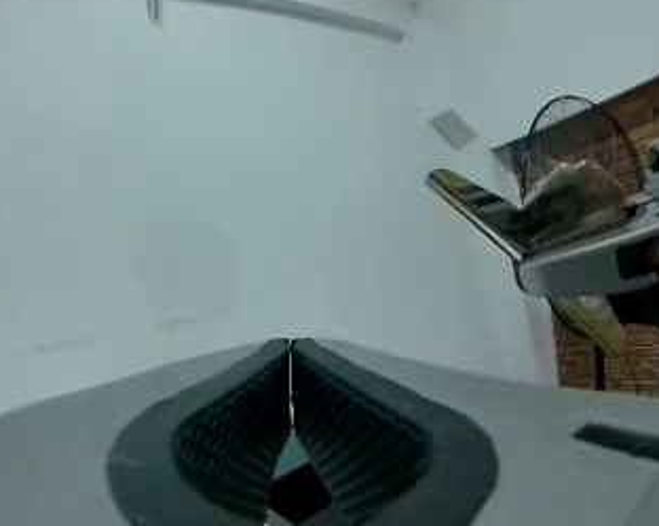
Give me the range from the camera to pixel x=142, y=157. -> Somewhere near 76.2 centimeters.
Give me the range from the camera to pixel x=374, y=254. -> Somewhere near 118.1 centimeters.
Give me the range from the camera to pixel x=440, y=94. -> Somewhere near 153.0 centimeters.
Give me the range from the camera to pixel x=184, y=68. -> Somewhere near 83.4 centimeters.
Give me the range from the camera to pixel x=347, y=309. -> Somewhere near 109.5 centimeters.
